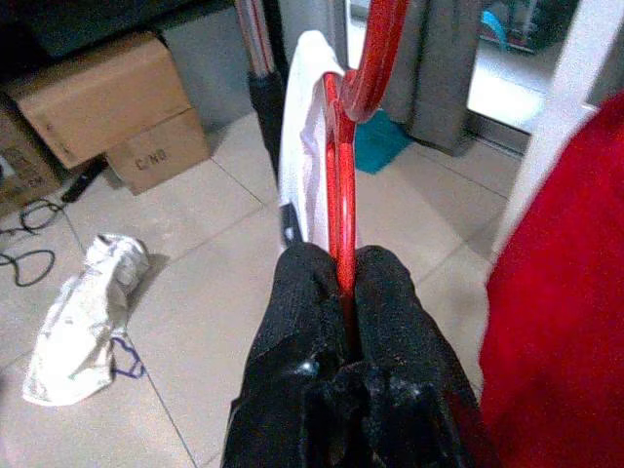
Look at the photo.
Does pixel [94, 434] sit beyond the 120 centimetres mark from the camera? Nope.
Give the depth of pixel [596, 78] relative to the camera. Approximately 60.1 centimetres.
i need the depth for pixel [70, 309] Approximately 95.4 centimetres.
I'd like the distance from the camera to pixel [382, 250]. Approximately 8.9 centimetres.
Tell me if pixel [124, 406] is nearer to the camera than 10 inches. Nope.
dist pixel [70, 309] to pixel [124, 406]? Approximately 27.9 centimetres.
